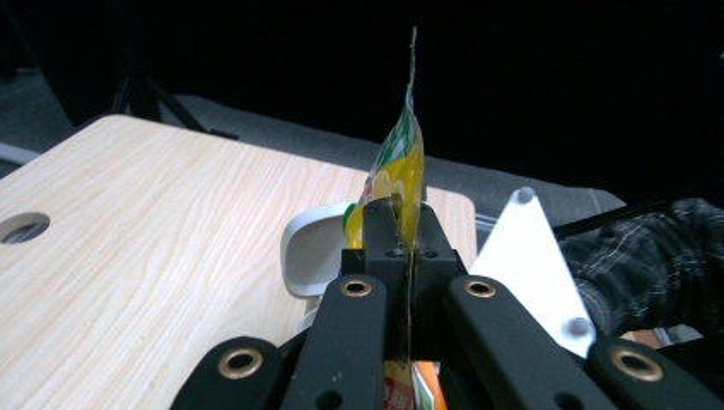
Which is closest to the camera between the tabletop seen at (156, 240) and the white bowl seen at (311, 257)? white bowl
depth from camera for the spot at pixel (270, 267)
I need it in millimetres. Leave out the unit. 417
In three-dimensional space, how far apart are the tabletop seen at (156, 240) and the white bowl seen at (311, 257) (millimetres)? Leave out the unit. 261
distance camera the spot at pixel (236, 267)
I need it in millimetres. Leave out the unit. 411
Work out whether the spot at pixel (439, 246) or the spot at pixel (241, 275) is the more distant one. spot at pixel (241, 275)
